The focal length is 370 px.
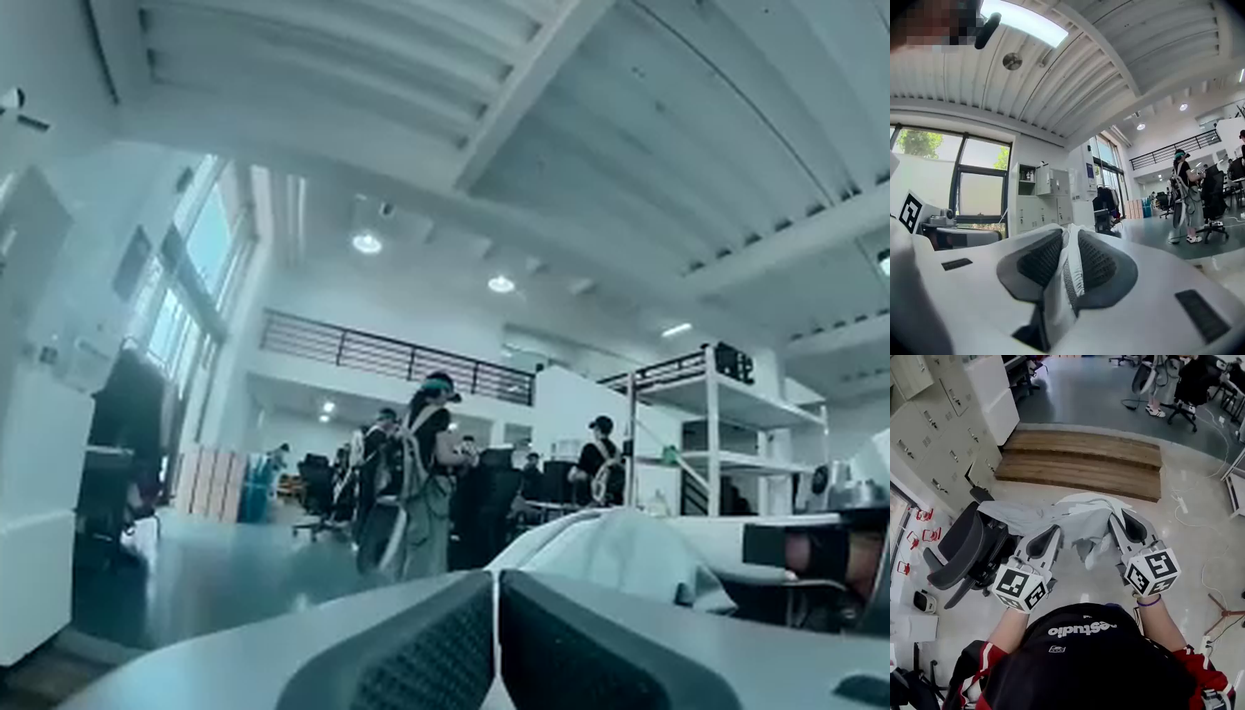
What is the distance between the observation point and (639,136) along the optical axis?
71.35 inches

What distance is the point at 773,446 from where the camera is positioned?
3.006 meters

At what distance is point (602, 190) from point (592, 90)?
0.773 metres

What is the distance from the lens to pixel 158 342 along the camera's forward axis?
4.042 m

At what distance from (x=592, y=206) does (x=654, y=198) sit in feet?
1.419

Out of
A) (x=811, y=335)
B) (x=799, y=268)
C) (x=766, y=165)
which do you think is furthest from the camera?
(x=811, y=335)

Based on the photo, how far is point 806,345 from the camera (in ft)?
10.328

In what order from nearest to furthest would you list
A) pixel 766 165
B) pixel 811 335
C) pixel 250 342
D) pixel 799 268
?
pixel 766 165
pixel 799 268
pixel 811 335
pixel 250 342

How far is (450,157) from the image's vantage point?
7.355 ft

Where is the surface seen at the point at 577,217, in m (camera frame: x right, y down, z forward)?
(0.938, -1.019, 2.582)

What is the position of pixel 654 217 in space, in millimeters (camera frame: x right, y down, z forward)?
(1480, -1028, 2415)

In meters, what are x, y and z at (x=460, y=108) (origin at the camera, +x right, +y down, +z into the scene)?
(0.051, -1.366, 1.917)

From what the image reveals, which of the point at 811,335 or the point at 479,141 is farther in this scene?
the point at 811,335

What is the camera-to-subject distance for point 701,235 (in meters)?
2.445

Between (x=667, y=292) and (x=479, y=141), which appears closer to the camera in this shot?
(x=479, y=141)

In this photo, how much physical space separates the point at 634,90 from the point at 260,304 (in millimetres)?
5615

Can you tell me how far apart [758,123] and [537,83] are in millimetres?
1244

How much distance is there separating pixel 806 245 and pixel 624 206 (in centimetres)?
136.4

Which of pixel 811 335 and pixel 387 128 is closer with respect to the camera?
pixel 387 128

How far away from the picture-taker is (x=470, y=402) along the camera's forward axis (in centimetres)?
567.7

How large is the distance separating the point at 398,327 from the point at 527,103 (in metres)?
4.240

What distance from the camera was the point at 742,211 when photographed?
208.5cm

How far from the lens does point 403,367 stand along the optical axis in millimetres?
5632
